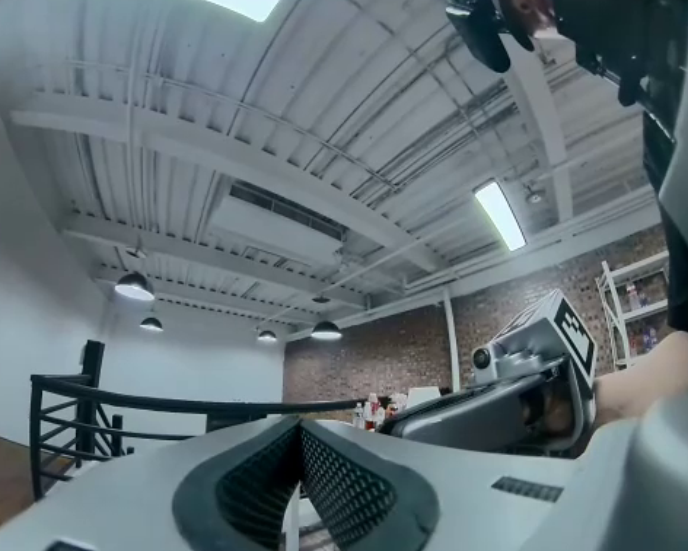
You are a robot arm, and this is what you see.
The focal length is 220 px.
* **the point at (325,354) depth from viewpoint (m):** 5.40
* **depth diff the point at (451,284) - the point at (181,174) (m):** 1.88
* **the point at (158,159) depth (m):** 1.58
* **lens-to-point at (111,261) distance (m):** 2.84
* **depth at the point at (341,184) (m):** 2.24
* **camera range to the point at (140,175) (m):** 1.65
* **the point at (341,184) to the point at (181,174) straight line (m):** 1.66
* **spatial distance the point at (325,354) to the point at (140,175) (m):** 5.17
